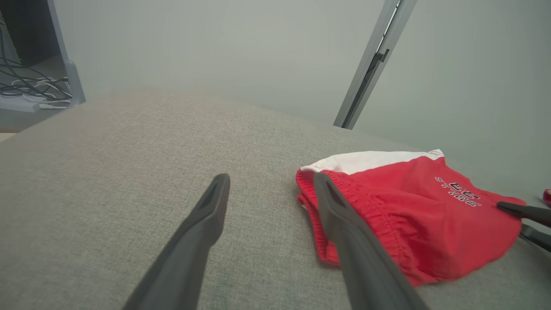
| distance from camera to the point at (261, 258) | 166mm |
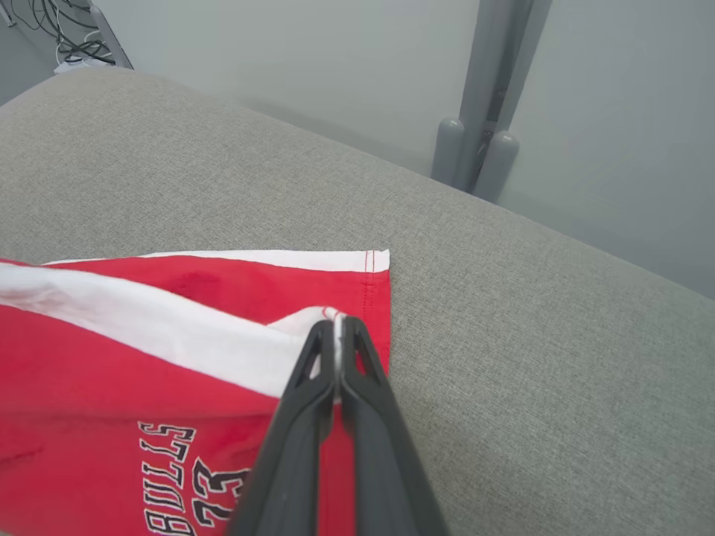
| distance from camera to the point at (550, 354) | 224mm |
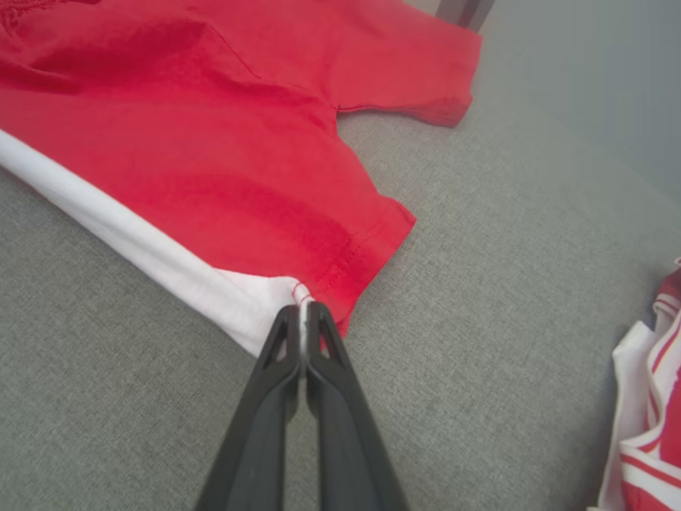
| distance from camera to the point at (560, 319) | 210mm |
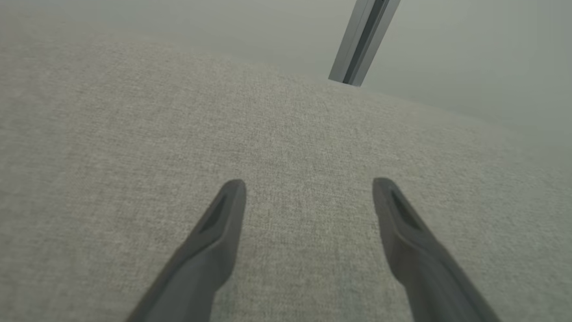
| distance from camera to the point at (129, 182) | 143mm |
